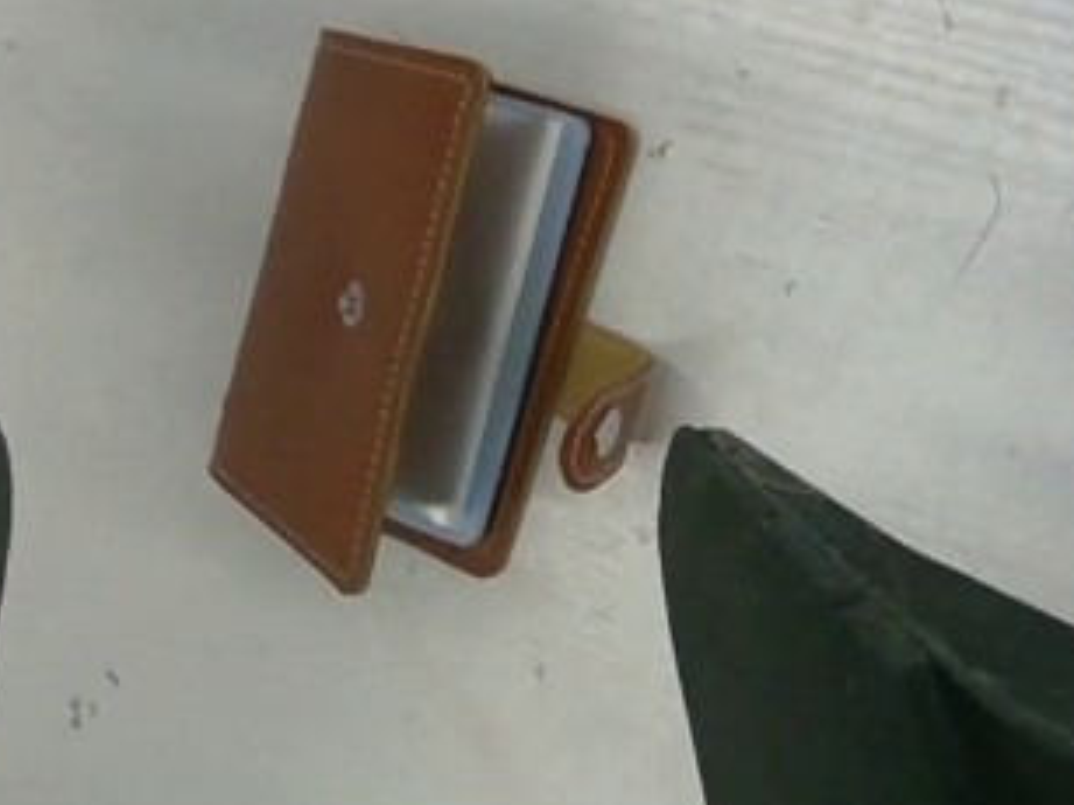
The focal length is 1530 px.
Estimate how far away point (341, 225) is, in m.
0.31
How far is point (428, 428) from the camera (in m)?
0.33
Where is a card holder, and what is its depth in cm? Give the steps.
Position in the image: (365, 225)
Edges: (258, 286), (647, 386)
Span in pixels = √((647 - 258)² + (386 - 286)²) = 402 px
Real span ≈ 8.6 cm
Distance = focal length × real span / span in pixels = 1530 × 8.6 / 402 = 32.7 cm
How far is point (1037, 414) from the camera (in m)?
0.28
